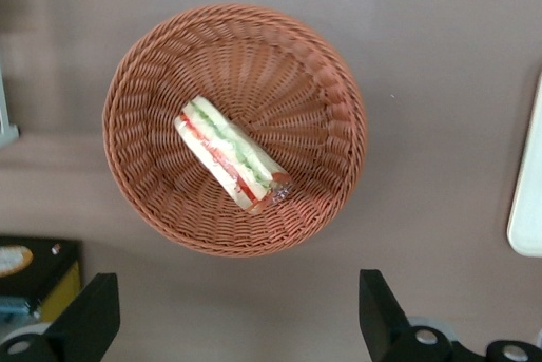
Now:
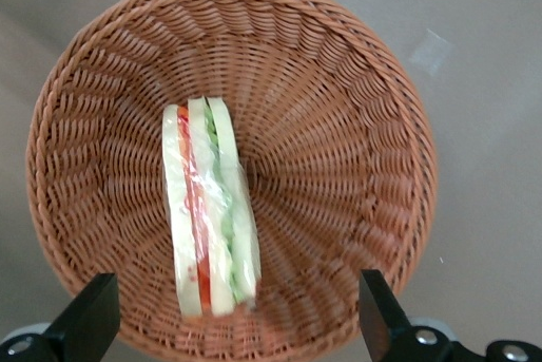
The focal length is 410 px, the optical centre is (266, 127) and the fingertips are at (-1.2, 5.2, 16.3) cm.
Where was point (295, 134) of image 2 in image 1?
[269, 93]
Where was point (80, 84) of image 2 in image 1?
[124, 107]
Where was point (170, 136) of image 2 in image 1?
[184, 133]
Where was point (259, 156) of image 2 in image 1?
[247, 114]
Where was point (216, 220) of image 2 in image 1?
[233, 158]
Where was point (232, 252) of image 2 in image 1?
[250, 167]
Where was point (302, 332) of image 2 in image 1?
[332, 189]
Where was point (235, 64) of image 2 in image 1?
[213, 59]
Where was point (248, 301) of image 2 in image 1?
[271, 183]
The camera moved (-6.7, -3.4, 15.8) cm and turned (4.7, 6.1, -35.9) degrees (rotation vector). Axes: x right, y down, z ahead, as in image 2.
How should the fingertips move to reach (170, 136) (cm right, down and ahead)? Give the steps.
Same point in image 1: (184, 133)
Lens distortion: small
With the camera's turn undone = (184, 133) rotated by (-4.7, -6.1, 35.9) degrees = (143, 101)
Shift in y = 101 - 136 = -35 px
Pixels from centre = 101 - 127 = -26 px
Depth = (focal length · move down - pixels from centre · move ahead) / shift = (410 · (-3.4) - (-26) · 15.8) / (-35) = (-1394 - (-410.8)) / (-35) = -983.2 / (-35) = 28.1 cm
Right of the camera = (x - centre x) · depth / focal length = (170 - 266) · 28.1 / 410 = -6.6 cm
Down from the camera = (y - centre y) · depth / focal length = (136 - 127) · 28.1 / 410 = 0.6 cm
From the fingertips = (right, down, depth) - fingertips = (-6.6, 0.6, 28.1) - (-1.2, 5.2, 16.3) = (-5.4, -4.6, 11.8) cm
Between the fingers? no
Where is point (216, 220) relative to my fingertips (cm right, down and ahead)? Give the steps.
Same point in image 1: (233, 158)
Lens distortion: small
With the camera's turn undone = (233, 158) rotated by (-4.7, -6.1, 35.9) degrees = (168, 151)
Shift in y = 151 - 220 = -69 px
Pixels from centre = 151 - 127 = 24 px
Depth = (focal length · move down - pixels from centre · move ahead) / shift = (410 · (-3.4) - 24 · 15.8) / (-69) = (-1394 - 379.2) / (-69) = -1773.2 / (-69) = 25.7 cm
Right of the camera = (x - centre x) · depth / focal length = (216 - 266) · 25.7 / 410 = -3.1 cm
Down from the camera = (y - centre y) · depth / focal length = (220 - 127) · 25.7 / 410 = 5.8 cm
From the fingertips = (right, down, depth) - fingertips = (-3.1, 5.8, 25.7) - (-1.2, 5.2, 16.3) = (-1.9, 0.6, 9.4) cm
Between the fingers? no
